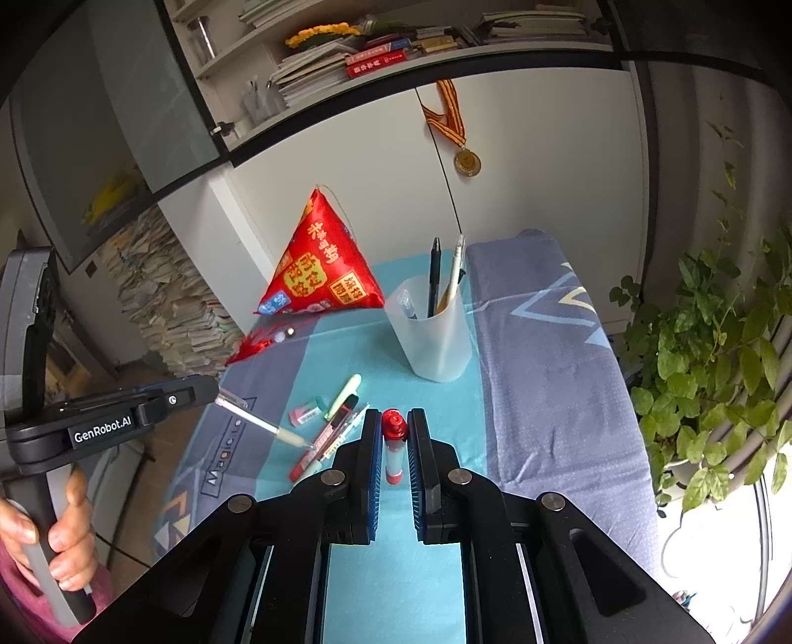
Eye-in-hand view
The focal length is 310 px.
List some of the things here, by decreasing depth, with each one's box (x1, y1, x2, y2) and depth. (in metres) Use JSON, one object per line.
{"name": "gold medal", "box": [454, 148, 481, 177], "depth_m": 0.572}
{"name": "light green highlighter", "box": [324, 374, 362, 421], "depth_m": 0.358}
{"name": "pink eraser", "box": [288, 398, 323, 427], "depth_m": 0.349}
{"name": "translucent plastic pen cup", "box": [385, 275, 471, 382], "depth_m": 0.294}
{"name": "black pen", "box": [427, 237, 442, 318], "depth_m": 0.291}

